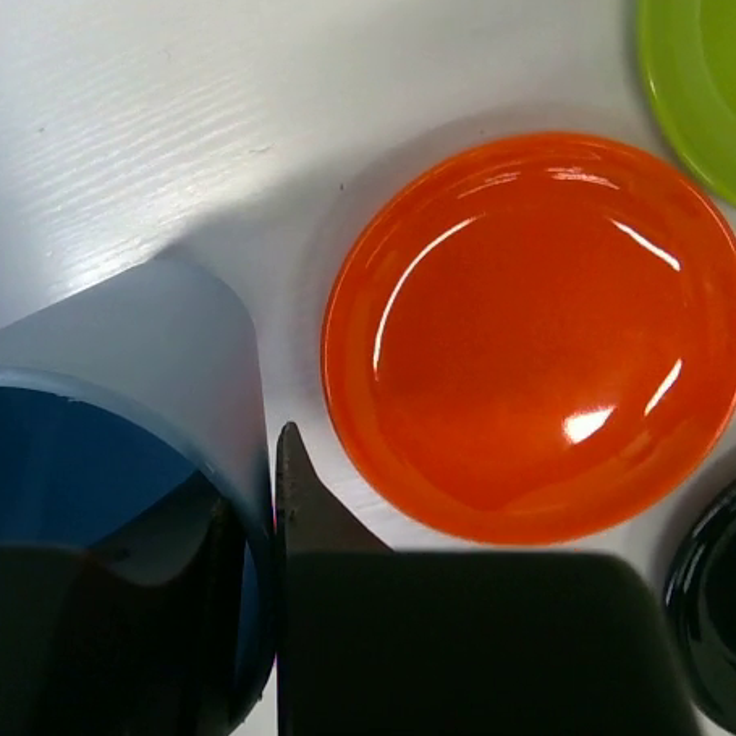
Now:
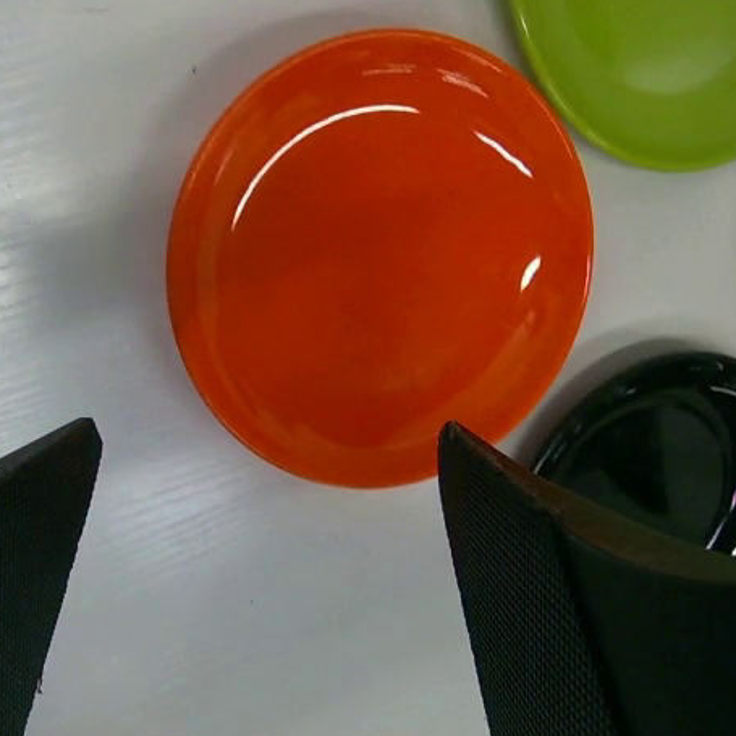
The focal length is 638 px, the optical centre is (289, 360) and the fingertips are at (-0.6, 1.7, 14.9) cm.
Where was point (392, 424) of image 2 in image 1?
[506, 496]
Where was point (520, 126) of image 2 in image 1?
[662, 219]
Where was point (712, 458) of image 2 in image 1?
out of view
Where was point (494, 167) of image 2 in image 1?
[634, 262]
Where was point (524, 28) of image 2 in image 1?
[656, 98]
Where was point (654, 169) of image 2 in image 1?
out of view
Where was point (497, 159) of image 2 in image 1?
[638, 251]
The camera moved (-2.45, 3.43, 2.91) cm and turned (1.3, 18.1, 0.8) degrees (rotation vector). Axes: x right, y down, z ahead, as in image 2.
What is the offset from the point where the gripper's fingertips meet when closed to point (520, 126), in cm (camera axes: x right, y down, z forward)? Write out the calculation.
In image 1: (662, 219)
Lens distortion: small
Corrected for the turn = (662, 219) rotated by (-1.3, -18.1, -0.8) degrees = (424, 246)
Disparity in y = 246 − 126 = 120 px
Pixels from centre = 246 − 360 = -114 px
Depth = (focal length × move down − pixels from centre × move ahead) / disparity = (638 × 3.43 − (-114) × 2.91) / 120 = (2188.34 − (-331.74)) / 120 = 2520.08 / 120 = 21.0 cm
Right of the camera = (x − centre x) × depth / focal length = (520 − 289) × 21.0 / 638 = 7.6 cm
Down from the camera = (y − centre y) × depth / focal length = (126 − 360) × 21.0 / 638 = -7.7 cm
From the fingertips = (right, down, depth) − fingertips = (7.6, -7.7, 21.0) − (-0.6, 1.7, 14.9) = (8.2, -9.4, 6.1) cm
Between the fingers? no
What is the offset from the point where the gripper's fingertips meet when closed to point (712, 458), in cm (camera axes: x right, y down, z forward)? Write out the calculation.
In image 1: out of view, so can't triangulate
Estimated depth ≈ 27.9 cm
Right of the camera ≈ 18.8 cm
Down from the camera ≈ 4.4 cm
From the fingertips = (right, down, depth) − fingertips = (18.8, 4.4, 27.9) − (-0.6, 1.7, 14.9) = (19.4, 2.7, 13.0) cm
Between the fingers? no
